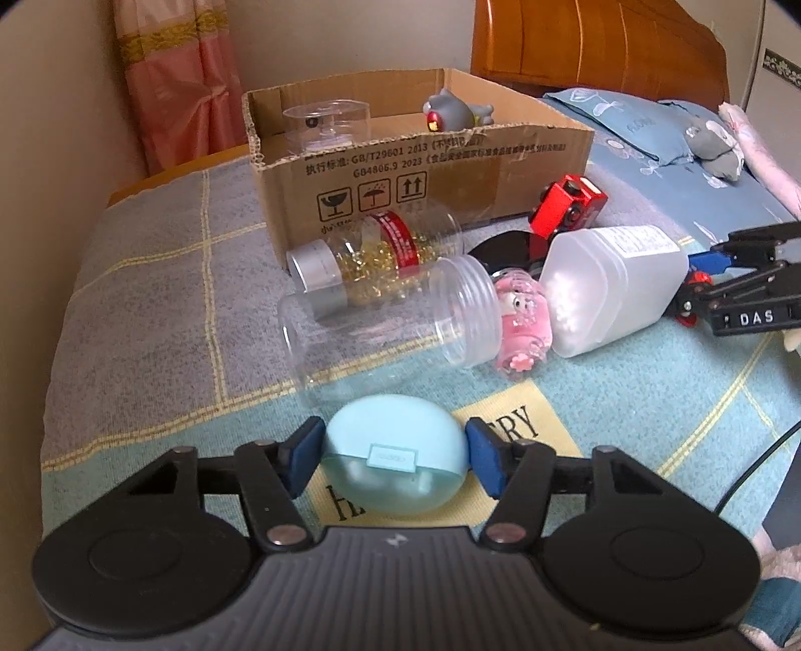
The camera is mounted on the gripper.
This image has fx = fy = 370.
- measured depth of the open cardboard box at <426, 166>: 0.205 metres
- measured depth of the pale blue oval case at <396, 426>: 0.135 metres
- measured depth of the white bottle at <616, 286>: 0.151 metres
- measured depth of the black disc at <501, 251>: 0.217 metres
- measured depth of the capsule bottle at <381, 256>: 0.186 metres
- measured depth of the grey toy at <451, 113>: 0.276 metres
